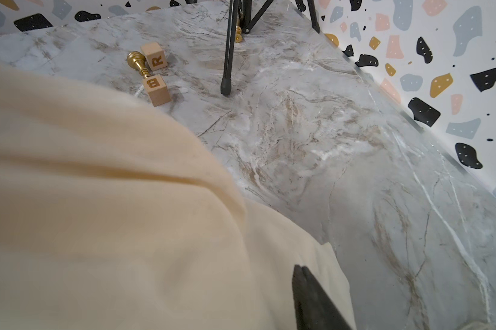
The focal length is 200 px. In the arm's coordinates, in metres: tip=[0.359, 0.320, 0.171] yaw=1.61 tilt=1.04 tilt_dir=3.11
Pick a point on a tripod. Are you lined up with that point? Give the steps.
Tripod: pixel (235, 11)
Where the gripper would land if lowered vertically: (241, 290)
Gap right in the image: about -0.029 m
Gap up in the image: about 0.332 m
Image right, in the arm's axes = (cos(yaw), sin(yaw)) = (cos(1.61), sin(1.61)) = (-0.039, 0.999)
Image up, in the arm's axes = (-sin(yaw), cos(yaw)) = (-0.999, -0.039)
Move = gap right * image right + gap up * image up = -0.029 * (-0.039, 0.999) + 0.332 * (-0.999, -0.039) = (-0.331, -0.042) m
New position = tip + move = (0.359, 0.320) + (-0.331, -0.042) = (0.028, 0.278) m
Length of the move = sqrt((-0.331)^2 + (-0.042)^2) = 0.334 m
Lined up (within 0.02 m)? 0.334 >= 0.02, so no
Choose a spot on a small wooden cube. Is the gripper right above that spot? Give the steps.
Small wooden cube: pixel (153, 51)
Where the gripper would land if lowered vertically: (241, 290)
Gap right in the image: about -0.167 m
Gap up in the image: about 0.327 m
Image right, in the arm's axes = (cos(yaw), sin(yaw)) = (cos(1.61), sin(1.61)) = (-0.039, 0.999)
Image up, in the arm's axes = (-sin(yaw), cos(yaw)) = (-0.999, -0.039)
Move = gap right * image right + gap up * image up = -0.167 * (-0.039, 0.999) + 0.327 * (-0.999, -0.039) = (-0.320, -0.180) m
New position = tip + move = (0.359, 0.320) + (-0.320, -0.180) = (0.039, 0.140) m
Length of the move = sqrt((-0.320)^2 + (-0.180)^2) = 0.367 m
Lined up (within 0.02 m)? 0.367 >= 0.02, so no
